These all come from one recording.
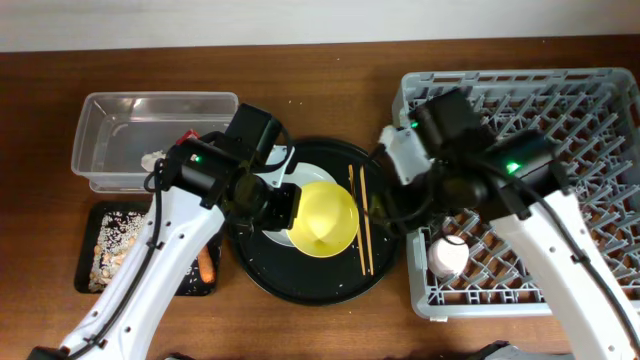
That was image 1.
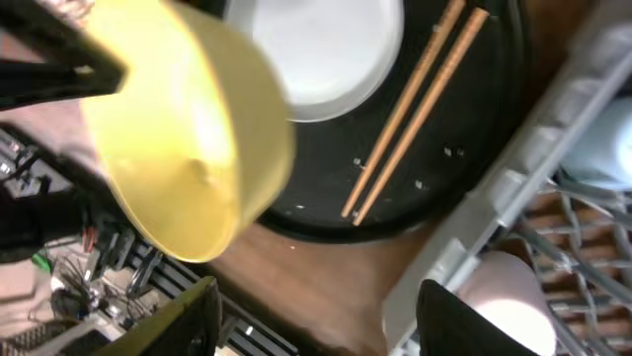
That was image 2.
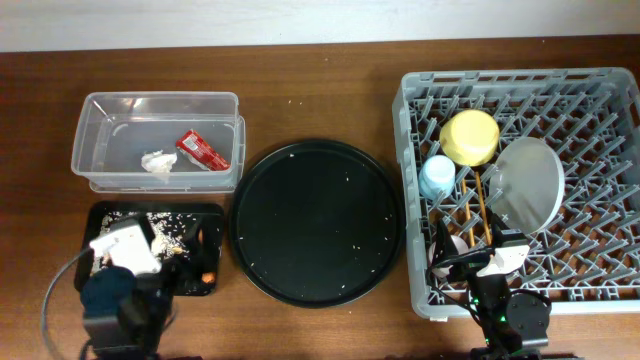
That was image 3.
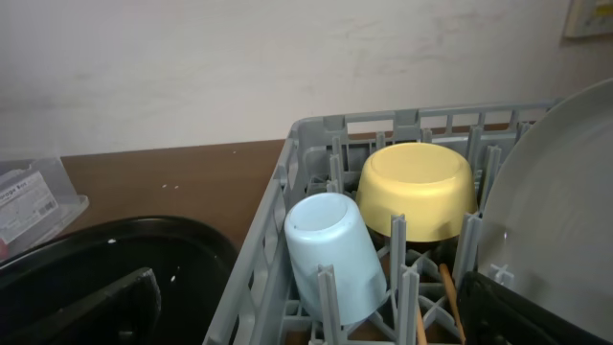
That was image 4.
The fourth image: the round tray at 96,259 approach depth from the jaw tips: 229 millimeters
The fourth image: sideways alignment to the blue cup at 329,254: right: 18 millimeters
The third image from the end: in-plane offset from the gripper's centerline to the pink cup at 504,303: right: 136 millimeters and down: 105 millimeters
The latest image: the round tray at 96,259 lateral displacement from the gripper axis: left: 259 millimeters
